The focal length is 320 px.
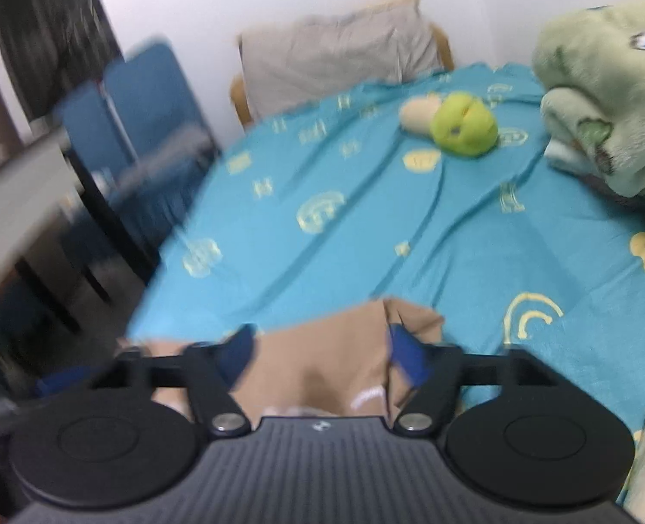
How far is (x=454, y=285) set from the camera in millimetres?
283

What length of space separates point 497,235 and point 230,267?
1.065ft

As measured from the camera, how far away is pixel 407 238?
0.34 m

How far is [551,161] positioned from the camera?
35.2cm

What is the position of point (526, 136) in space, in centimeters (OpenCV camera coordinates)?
(36.3, -22.1, 45.5)

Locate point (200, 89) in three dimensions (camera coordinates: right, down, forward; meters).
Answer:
(-0.520, -0.728, 1.146)

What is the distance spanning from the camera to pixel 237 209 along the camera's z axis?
1.705ft

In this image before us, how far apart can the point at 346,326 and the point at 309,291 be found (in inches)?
4.39

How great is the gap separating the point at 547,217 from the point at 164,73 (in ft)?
4.67

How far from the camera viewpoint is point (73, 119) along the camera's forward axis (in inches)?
42.11

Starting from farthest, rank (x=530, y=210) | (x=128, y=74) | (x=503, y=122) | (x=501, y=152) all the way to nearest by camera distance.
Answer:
1. (x=128, y=74)
2. (x=503, y=122)
3. (x=501, y=152)
4. (x=530, y=210)

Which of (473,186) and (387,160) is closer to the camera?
(473,186)

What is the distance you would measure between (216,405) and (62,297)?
2034 mm

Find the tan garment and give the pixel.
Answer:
(318, 366)

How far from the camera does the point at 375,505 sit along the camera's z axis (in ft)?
0.12

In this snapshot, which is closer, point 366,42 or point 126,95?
point 366,42

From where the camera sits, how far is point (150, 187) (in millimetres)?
975

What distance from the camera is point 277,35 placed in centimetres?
88.2
